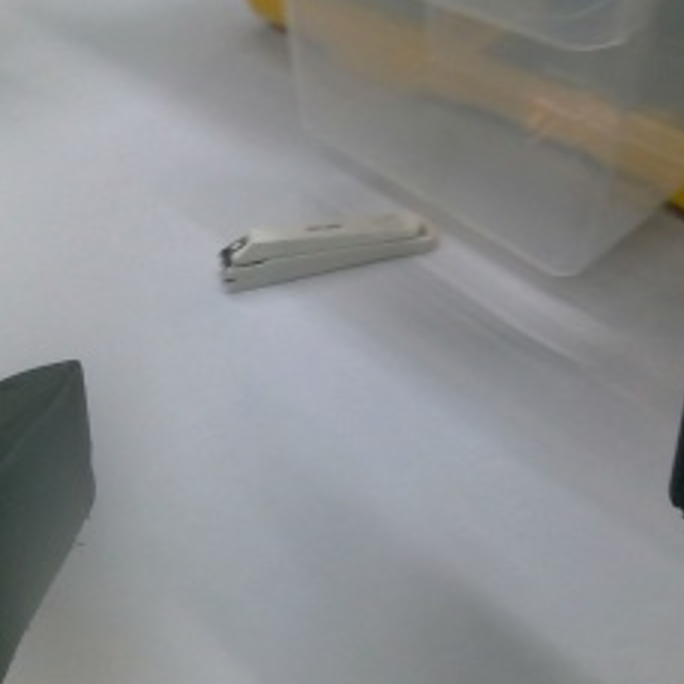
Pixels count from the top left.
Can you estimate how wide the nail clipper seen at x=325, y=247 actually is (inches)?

0.6

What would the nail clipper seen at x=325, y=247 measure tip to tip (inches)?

2.7

